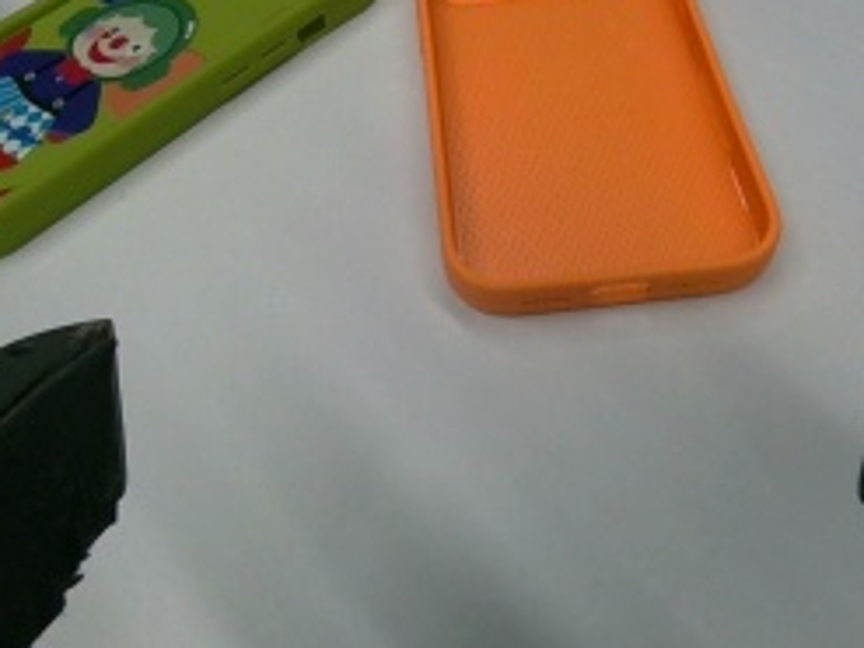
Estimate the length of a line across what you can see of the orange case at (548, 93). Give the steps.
Physical size ≈ 7.6 cm
Edges: (430, 108), (722, 73)
Size in pixels = √((722 - 430)² + (108 - 73)²) = 294 px
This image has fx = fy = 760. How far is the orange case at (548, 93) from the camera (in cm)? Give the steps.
Distance = focal length × physical size / size in pixels = 760 × 7.6 / 294 = 19.6 cm
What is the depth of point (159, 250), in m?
0.19
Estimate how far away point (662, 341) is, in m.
0.16
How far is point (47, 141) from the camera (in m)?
0.20
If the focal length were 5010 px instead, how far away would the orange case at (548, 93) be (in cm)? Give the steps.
Distance = focal length × physical size / size in pixels = 5010 × 7.6 / 294 = 129.5 cm
